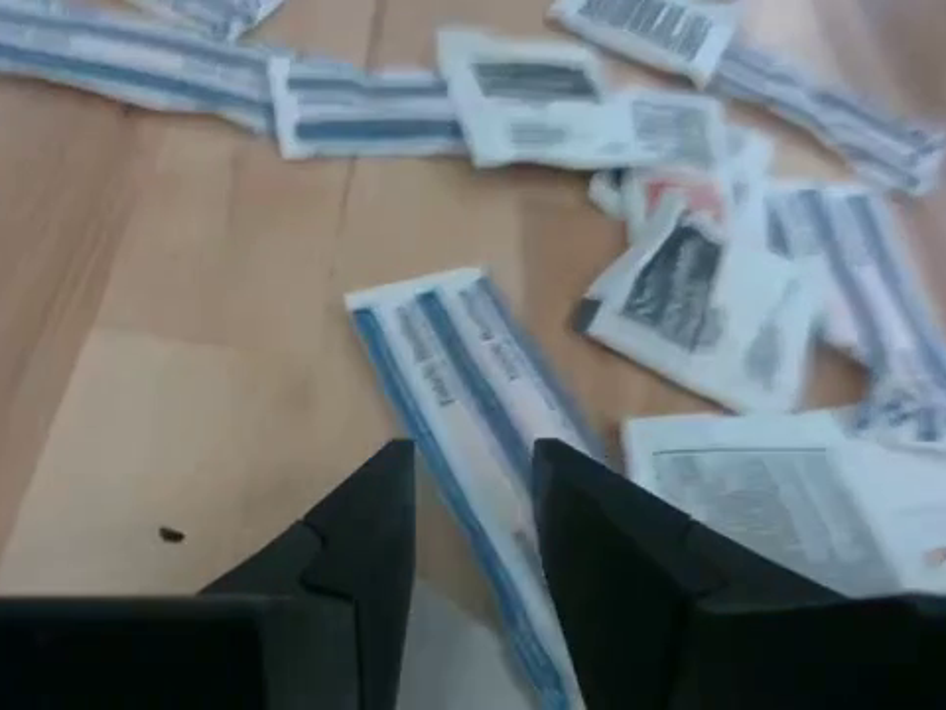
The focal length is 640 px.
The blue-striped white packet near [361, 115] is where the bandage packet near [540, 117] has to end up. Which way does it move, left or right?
left
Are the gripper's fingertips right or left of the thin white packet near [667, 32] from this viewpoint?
left
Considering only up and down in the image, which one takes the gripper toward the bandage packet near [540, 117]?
up
